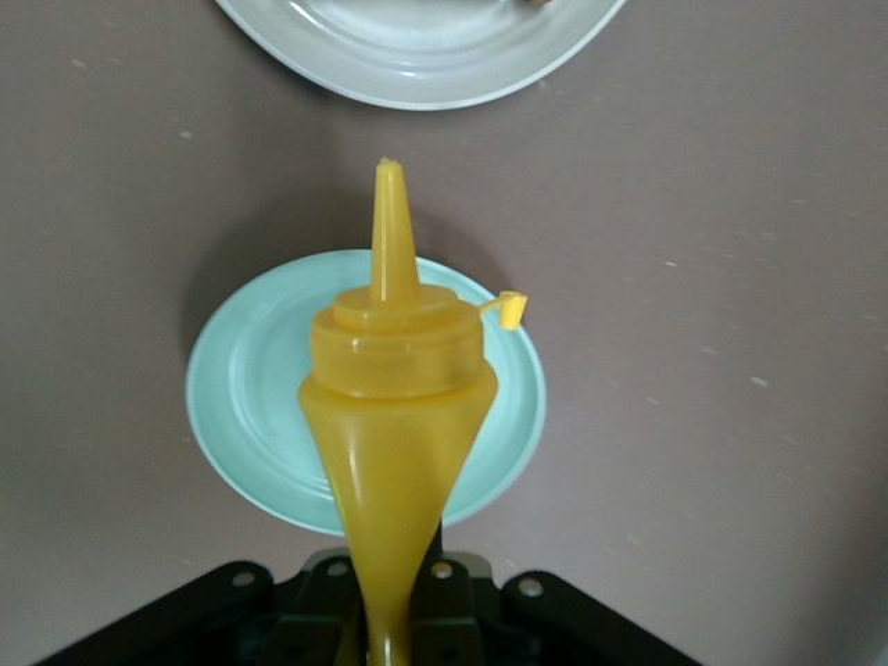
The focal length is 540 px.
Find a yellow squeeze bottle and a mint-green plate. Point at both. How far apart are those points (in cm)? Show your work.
Yellow squeeze bottle: at (398, 389), depth: about 10.5 cm
Mint-green plate: at (247, 366), depth: about 30.3 cm
Offset in the image plane: about 10.4 cm
Depth offset = 30.3 - 10.5 = 19.8 cm
Total distance = sqrt(offset in the image plane^2 + depth offset^2) = sqrt(10.4^2 + 19.8^2) = 22.4 cm
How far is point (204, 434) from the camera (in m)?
0.306
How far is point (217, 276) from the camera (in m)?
0.285
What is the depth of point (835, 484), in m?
0.399
